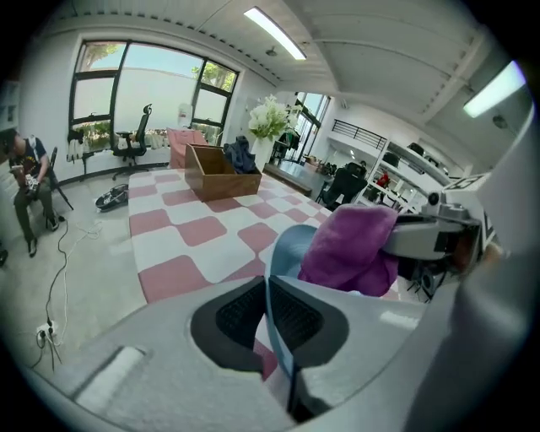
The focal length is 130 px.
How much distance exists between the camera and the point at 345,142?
4673mm

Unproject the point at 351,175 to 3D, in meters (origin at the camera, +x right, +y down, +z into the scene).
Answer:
(1.212, -0.550, 1.582)

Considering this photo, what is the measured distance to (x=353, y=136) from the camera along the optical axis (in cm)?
441.4

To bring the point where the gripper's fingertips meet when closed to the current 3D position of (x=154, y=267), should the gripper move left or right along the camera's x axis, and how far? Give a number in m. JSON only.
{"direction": "left", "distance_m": 0.162}

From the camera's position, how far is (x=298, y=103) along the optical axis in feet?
12.575

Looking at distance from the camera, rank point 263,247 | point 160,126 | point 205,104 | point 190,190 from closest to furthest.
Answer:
point 263,247 < point 190,190 < point 160,126 < point 205,104

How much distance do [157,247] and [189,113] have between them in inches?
113.69

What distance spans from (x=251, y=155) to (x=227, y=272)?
330 millimetres

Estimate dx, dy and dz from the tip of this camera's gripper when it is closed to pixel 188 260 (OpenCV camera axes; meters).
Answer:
(-0.124, 0.016, 0.057)

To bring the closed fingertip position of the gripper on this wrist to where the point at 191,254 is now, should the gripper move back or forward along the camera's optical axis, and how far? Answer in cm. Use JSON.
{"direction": "forward", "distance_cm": 6.7}

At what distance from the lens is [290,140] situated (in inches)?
174.01

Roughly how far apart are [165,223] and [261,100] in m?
3.582

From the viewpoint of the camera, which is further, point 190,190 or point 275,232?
point 190,190

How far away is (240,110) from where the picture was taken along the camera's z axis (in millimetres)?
2421

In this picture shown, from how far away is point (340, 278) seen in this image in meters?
0.101

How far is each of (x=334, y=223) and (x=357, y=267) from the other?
45mm

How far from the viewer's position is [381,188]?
1729 millimetres

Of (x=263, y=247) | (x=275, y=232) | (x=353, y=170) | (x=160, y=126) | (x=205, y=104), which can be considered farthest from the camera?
(x=205, y=104)

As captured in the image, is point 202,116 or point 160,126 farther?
point 202,116

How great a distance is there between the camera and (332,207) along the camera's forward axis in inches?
79.25

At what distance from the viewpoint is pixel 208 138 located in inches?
111.75

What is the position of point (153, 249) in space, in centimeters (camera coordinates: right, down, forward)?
(-17.4, 5.6, 15.6)

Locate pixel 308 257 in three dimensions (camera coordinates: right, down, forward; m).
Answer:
(0.043, 0.046, 0.124)

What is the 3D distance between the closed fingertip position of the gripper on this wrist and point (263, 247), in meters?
0.128

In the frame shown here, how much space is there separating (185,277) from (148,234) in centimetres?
11.0

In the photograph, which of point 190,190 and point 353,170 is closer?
point 190,190

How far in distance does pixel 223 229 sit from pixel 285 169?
4.037m
